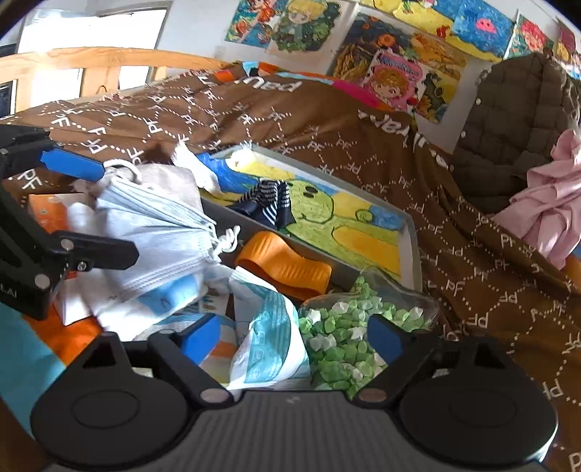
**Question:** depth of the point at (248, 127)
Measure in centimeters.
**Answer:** 54.7 centimeters.

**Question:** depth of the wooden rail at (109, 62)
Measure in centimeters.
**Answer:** 41.2 centimeters.

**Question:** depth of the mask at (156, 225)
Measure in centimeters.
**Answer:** 16.7 centimeters.

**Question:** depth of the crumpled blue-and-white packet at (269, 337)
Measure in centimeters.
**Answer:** 16.5 centimeters.

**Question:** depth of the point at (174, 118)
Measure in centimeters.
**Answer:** 43.4 centimeters.

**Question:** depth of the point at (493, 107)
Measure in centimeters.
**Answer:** 57.2 centimeters.

